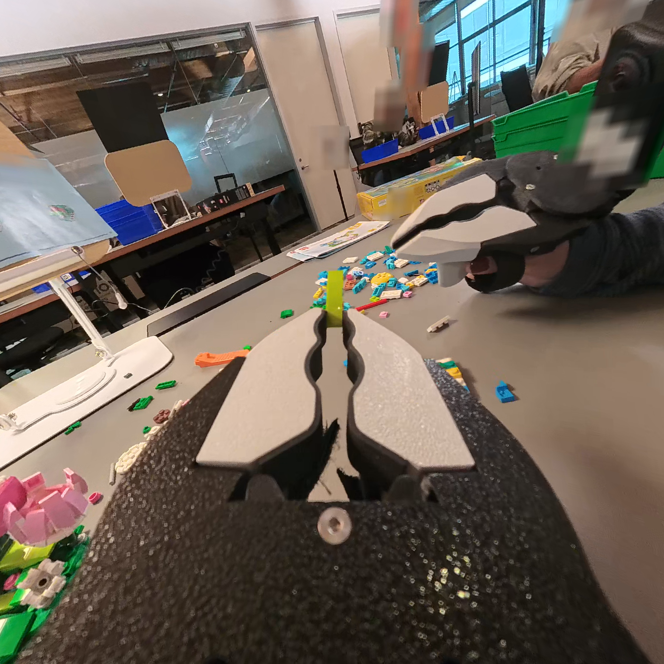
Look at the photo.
<question>From the camera's point of view, which is nearer: the spot at pixel <44, 144> or the orange brick separator @ <219, 357>?</question>
<answer>Pretty sure it's the orange brick separator @ <219, 357>.</answer>
<question>How much extra depth does the spot at pixel <331, 3> have over the spot at pixel <550, 328>?</question>
<answer>Close to 3.35 metres.</answer>
<question>which one is more distant the spot at pixel <96, 365> or the spot at pixel <2, 26></question>
<answer>The spot at pixel <2, 26> is deeper.</answer>
<question>Give me the depth of the spot at pixel <305, 65>.</question>
<answer>The spot at pixel <305, 65> sits about 3.66 metres away.</answer>
<question>The spot at pixel <472, 462> — depth?</question>
<answer>Roughly 0.06 metres from the viewpoint.</answer>
<question>Estimate the true distance between the orange brick separator @ <219, 357> and the spot at pixel <305, 65>.</question>
<answer>It comes to 4.86 metres.</answer>
